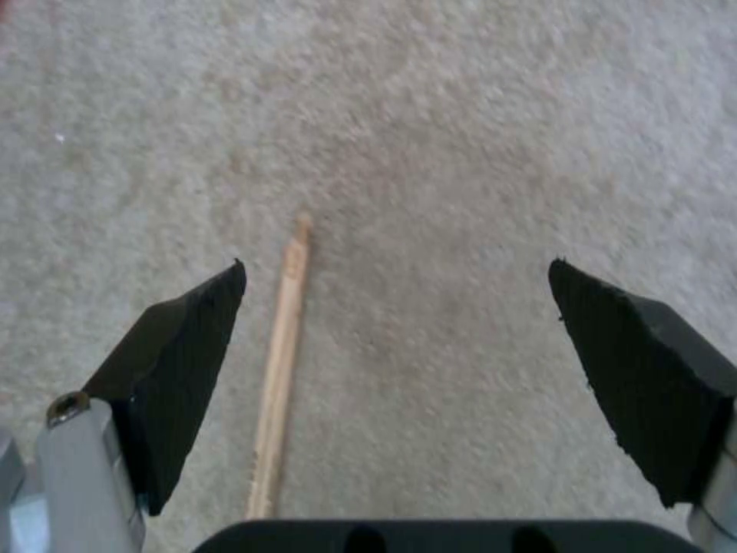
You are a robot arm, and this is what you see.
From this vantage point, how far off is the point at (374,243)?
Estimated at 19.7cm.
What is the depth value of the point at (258,91)?
Maybe 21.8cm.
Looking at this photo, what's the depth of the point at (570,155)?
Depth: 18.6cm.
Measure the point at (258,91) to the point at (312,178), straight line.
Approximately 5.4cm.
Range to the point at (333,279)?
That's 19.8cm.
Depth estimate for the point at (289,188), please.
Roughly 20.8cm from the viewpoint.
depth of the point at (646,162)
The camera is 18.0cm from the point at (646,162).
